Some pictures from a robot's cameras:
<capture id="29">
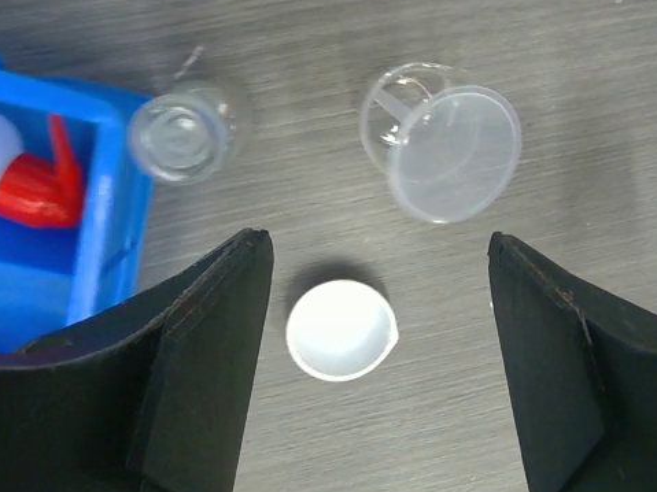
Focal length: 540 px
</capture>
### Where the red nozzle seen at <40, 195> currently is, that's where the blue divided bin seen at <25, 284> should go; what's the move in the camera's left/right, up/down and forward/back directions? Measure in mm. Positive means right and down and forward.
[+41, -54, -49]

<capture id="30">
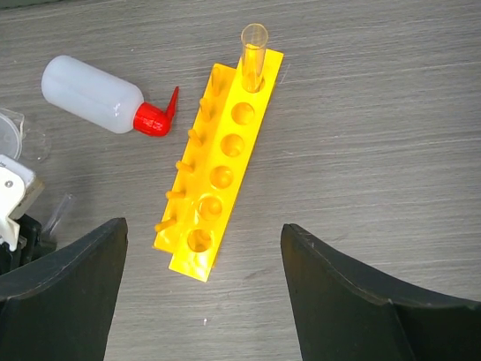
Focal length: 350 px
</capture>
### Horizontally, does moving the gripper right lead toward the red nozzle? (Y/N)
N

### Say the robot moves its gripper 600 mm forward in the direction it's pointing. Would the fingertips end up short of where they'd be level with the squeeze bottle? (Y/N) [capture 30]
N

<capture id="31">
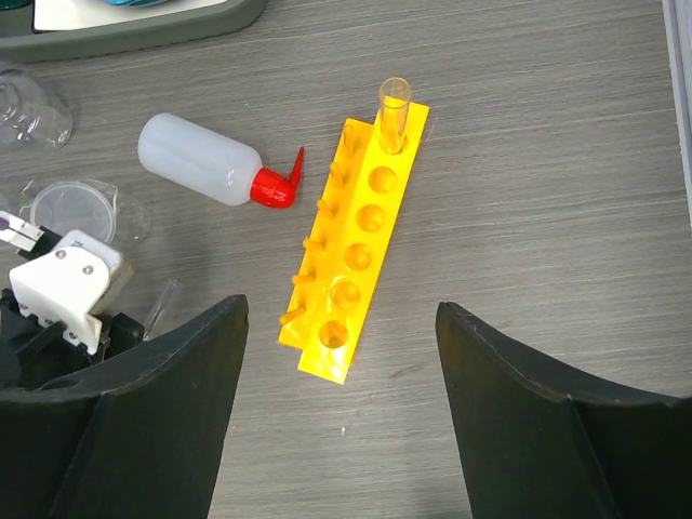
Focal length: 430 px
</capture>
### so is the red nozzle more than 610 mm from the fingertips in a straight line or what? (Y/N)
N

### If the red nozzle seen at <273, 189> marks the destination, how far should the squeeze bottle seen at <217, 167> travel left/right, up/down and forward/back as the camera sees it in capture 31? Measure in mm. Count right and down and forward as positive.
[+49, +20, +4]

